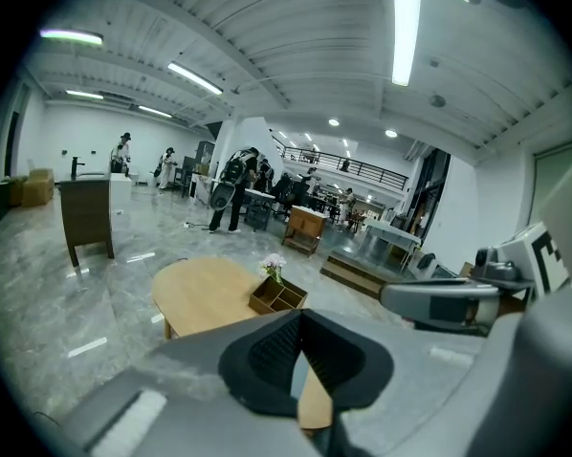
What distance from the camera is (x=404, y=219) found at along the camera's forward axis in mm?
4572

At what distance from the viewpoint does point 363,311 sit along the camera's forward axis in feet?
4.471

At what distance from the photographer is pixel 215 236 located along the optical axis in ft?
7.146

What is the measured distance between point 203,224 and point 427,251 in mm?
4421

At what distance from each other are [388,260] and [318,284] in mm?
2166

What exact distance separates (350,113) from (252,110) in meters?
2.383

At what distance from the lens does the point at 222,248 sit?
1908 millimetres

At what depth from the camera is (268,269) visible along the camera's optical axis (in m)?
0.600

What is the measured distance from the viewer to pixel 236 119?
128.41 inches

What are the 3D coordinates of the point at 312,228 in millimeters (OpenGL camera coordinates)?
(423, 9, -2294)

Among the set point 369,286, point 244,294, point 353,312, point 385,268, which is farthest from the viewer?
point 385,268

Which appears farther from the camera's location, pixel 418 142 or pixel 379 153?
pixel 379 153

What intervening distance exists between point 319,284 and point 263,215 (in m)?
2.023

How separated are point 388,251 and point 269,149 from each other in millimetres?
5478

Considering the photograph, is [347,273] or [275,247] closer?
[347,273]

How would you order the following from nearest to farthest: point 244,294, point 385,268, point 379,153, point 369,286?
point 244,294 < point 369,286 < point 385,268 < point 379,153

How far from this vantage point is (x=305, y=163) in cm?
697.9

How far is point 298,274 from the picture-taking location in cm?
180.7

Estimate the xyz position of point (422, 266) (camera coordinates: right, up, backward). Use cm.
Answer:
(229.6, -62.2, -180.5)

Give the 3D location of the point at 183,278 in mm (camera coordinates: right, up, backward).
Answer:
(-495, -234, -594)

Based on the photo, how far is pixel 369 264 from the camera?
221.1cm

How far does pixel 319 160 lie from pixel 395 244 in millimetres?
6078
